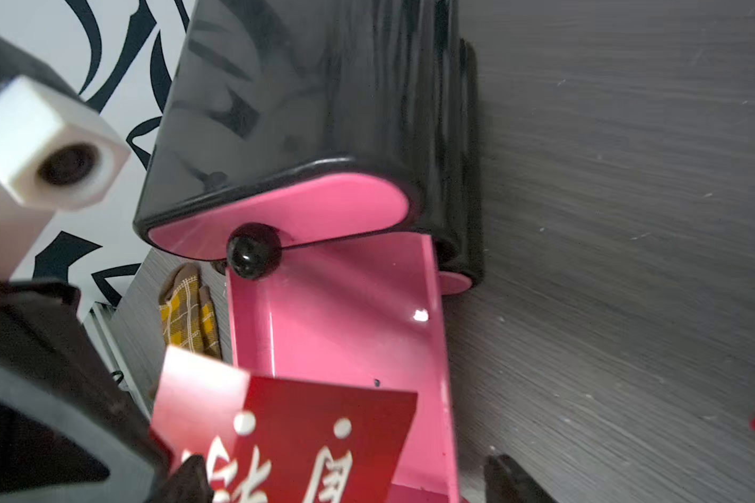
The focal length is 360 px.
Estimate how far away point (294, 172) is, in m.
0.152
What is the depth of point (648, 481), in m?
0.198
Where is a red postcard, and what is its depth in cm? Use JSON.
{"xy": [306, 470], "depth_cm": 12.6}
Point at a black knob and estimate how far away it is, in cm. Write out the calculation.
Pixel: (251, 249)
Endpoints: (226, 252), (282, 252)
Size in the image = 282 - 226 = 56 px
Actual size: about 2.9 cm
Distance from the camera = focal length * actual size / size in the image = 360 * 2.9 / 56 = 18.6 cm
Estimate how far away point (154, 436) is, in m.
0.126
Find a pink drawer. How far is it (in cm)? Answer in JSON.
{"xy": [350, 321], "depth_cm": 26.2}
